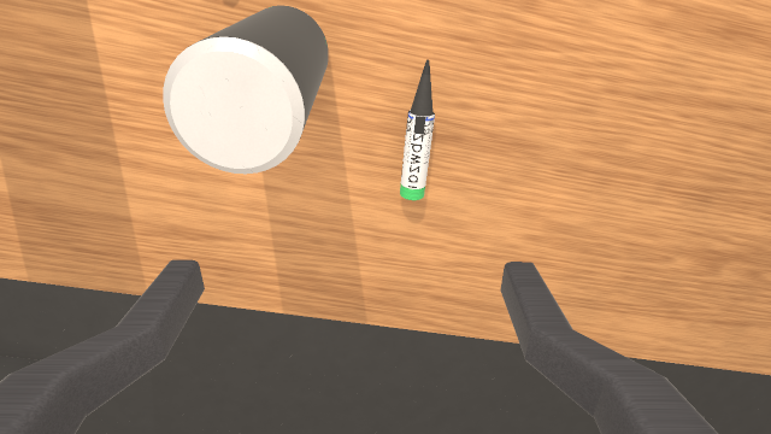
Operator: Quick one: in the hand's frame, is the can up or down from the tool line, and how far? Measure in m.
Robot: 0.048 m up
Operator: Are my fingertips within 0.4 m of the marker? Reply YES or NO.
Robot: YES
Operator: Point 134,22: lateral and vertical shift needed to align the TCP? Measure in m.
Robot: 0.142 m left / 0.057 m up
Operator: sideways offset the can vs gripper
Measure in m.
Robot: 0.040 m left
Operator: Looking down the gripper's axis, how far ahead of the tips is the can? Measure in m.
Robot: roughly 0.050 m
